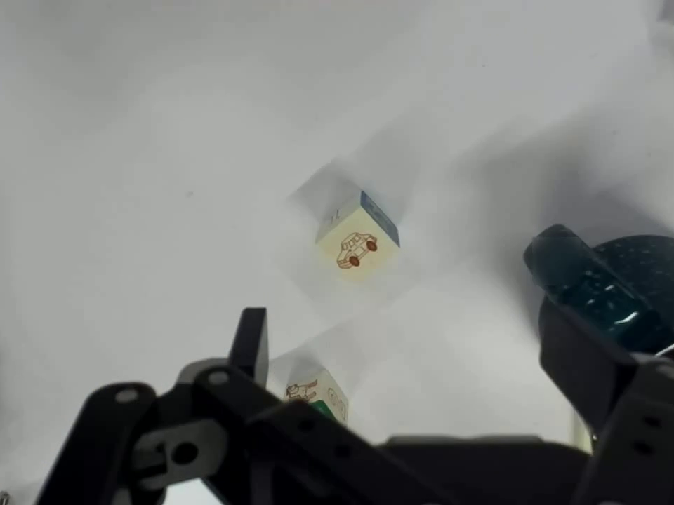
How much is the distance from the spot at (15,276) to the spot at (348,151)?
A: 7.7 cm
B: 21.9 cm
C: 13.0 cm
B: 21.9 cm
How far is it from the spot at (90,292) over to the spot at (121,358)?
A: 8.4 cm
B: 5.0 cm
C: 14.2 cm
B: 5.0 cm
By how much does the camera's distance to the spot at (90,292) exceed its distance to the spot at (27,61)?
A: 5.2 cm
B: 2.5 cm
A: 5.2 cm
